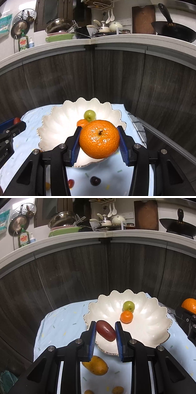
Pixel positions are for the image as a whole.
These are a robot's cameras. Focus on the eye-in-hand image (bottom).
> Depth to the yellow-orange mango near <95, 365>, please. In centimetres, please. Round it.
Roughly 18 centimetres.
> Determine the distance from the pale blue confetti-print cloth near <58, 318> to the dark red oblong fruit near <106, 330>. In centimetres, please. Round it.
The distance is about 33 centimetres.
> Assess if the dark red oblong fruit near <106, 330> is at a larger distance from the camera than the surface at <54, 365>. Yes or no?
yes
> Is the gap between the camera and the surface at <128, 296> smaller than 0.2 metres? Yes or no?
no
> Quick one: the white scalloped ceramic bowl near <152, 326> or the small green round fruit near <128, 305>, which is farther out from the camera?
That would be the small green round fruit.
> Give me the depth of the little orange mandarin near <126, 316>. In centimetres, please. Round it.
Looks like 30 centimetres.
